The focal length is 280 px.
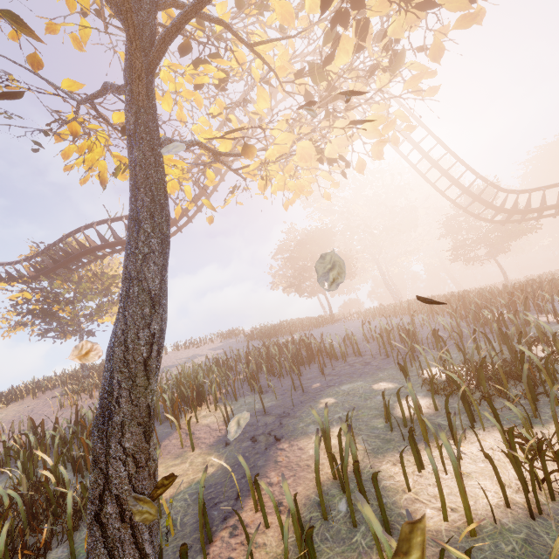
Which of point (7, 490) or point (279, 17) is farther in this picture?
point (7, 490)

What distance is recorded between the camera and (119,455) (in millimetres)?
2311

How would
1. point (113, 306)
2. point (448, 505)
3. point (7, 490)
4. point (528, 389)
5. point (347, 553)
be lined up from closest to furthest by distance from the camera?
point (347, 553) < point (448, 505) < point (528, 389) < point (7, 490) < point (113, 306)

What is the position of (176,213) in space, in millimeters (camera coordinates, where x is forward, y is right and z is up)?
(7230, -2655, 1706)

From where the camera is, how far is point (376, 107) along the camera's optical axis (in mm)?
7051

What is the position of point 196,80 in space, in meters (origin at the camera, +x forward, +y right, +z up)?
(6.24, -1.86, 4.44)

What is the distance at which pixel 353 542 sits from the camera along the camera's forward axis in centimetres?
308

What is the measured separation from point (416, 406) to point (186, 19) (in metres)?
5.94

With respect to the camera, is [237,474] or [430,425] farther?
[237,474]

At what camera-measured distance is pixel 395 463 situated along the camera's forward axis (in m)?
4.26

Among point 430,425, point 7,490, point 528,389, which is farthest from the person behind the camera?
point 7,490

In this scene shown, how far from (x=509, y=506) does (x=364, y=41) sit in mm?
6612

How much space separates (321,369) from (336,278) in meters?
8.49

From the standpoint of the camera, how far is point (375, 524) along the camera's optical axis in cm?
222

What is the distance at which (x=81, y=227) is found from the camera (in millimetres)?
16438

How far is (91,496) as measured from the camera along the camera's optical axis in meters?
2.29

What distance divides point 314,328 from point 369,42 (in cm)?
2644

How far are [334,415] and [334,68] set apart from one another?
7.84m

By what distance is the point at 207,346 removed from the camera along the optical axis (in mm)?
33219

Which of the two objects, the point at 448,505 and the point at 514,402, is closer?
the point at 448,505

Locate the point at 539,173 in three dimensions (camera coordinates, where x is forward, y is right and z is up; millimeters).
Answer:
(62000, 57641, 23541)

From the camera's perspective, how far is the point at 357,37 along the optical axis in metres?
4.42

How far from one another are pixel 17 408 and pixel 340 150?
81.6ft
